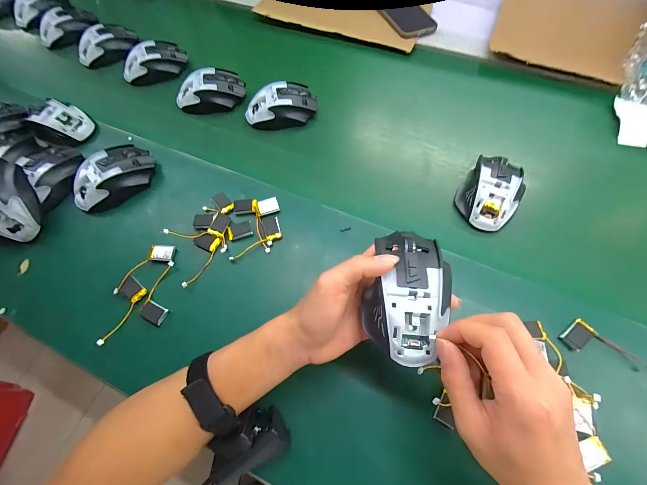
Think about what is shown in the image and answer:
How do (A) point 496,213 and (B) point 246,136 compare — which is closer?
(A) point 496,213

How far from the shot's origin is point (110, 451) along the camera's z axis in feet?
0.776

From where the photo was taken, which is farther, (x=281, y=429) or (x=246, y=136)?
(x=246, y=136)

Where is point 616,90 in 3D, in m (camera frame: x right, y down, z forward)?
(0.476, -0.248, 0.470)

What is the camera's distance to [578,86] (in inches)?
19.18

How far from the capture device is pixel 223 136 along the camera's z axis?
0.484 metres

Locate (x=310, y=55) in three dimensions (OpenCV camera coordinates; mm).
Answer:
(-27, -390, 601)

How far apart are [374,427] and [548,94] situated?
58.5 centimetres

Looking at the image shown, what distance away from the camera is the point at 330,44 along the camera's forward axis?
0.581 meters

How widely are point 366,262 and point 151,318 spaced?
0.264 metres

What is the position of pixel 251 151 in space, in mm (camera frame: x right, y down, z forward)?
(-115, -147, 464)

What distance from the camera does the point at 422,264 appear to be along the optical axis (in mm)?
247

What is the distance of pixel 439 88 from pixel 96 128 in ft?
1.979

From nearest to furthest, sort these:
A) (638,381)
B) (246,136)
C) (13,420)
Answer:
(638,381)
(246,136)
(13,420)

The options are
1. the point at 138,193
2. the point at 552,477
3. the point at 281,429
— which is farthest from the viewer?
the point at 138,193

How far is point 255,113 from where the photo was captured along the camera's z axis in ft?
1.530

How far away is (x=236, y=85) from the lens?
48.9cm

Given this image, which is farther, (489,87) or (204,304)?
(489,87)

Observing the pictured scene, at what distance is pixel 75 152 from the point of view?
1.437 feet

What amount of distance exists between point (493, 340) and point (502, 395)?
0.032m

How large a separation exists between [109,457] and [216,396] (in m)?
0.097

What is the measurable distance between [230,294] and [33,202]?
0.958ft

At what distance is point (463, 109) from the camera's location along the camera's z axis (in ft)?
1.744
